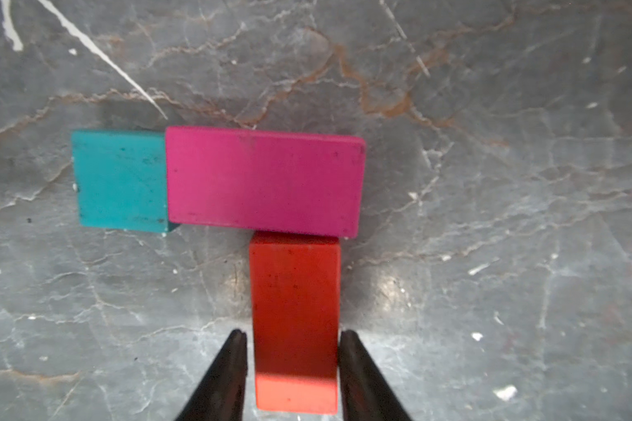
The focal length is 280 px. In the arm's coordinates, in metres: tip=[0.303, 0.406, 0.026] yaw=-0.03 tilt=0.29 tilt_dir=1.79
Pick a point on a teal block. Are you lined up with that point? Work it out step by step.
Teal block: pixel (119, 159)
Where the gripper would land: (300, 342)
Gap right in the image ≈ -0.058 m
Gap up in the image ≈ 0.058 m
Image right, in the arm's axes = (cos(yaw), sin(yaw)) = (cos(-0.03), sin(-0.03)) = (1.000, -0.030)
Image up, in the arm's axes = (-sin(yaw), cos(yaw)) = (0.030, 1.000)
Move = gap right × image right + gap up × image up = -0.058 × (1.000, -0.030) + 0.058 × (0.030, 1.000) = (-0.056, 0.060) m
Goal = tip + move = (0.303, 0.406) + (-0.056, 0.060) = (0.247, 0.466) m
Length of the move = √((-0.056)² + 0.060²) = 0.082 m
Lined up (within 0.02 m)? 0.082 ≥ 0.02, so no
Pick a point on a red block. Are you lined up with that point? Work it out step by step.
Red block: pixel (295, 263)
Where the gripper would land: (300, 342)
Gap right in the image ≈ -0.002 m
Gap up in the image ≈ 0.029 m
Image right, in the arm's axes = (cos(yaw), sin(yaw)) = (cos(-0.03), sin(-0.03)) = (1.000, -0.030)
Image up, in the arm's axes = (-sin(yaw), cos(yaw)) = (0.030, 1.000)
Move = gap right × image right + gap up × image up = -0.002 × (1.000, -0.030) + 0.029 × (0.030, 1.000) = (-0.001, 0.029) m
Goal = tip + move = (0.303, 0.406) + (-0.001, 0.029) = (0.302, 0.435) m
Length of the move = √((-0.001)² + 0.029²) = 0.029 m
Lined up (within 0.02 m)? 0.029 ≥ 0.02, so no
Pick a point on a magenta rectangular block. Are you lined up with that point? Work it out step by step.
Magenta rectangular block: pixel (245, 178)
Where the gripper would land: (300, 342)
Gap right in the image ≈ -0.018 m
Gap up in the image ≈ 0.053 m
Image right, in the arm's axes = (cos(yaw), sin(yaw)) = (cos(-0.03), sin(-0.03)) = (1.000, -0.030)
Image up, in the arm's axes = (-sin(yaw), cos(yaw)) = (0.030, 1.000)
Move = gap right × image right + gap up × image up = -0.018 × (1.000, -0.030) + 0.053 × (0.030, 1.000) = (-0.016, 0.054) m
Goal = tip + move = (0.303, 0.406) + (-0.016, 0.054) = (0.287, 0.460) m
Length of the move = √((-0.016)² + 0.054²) = 0.056 m
Lined up (within 0.02 m)? 0.056 ≥ 0.02, so no
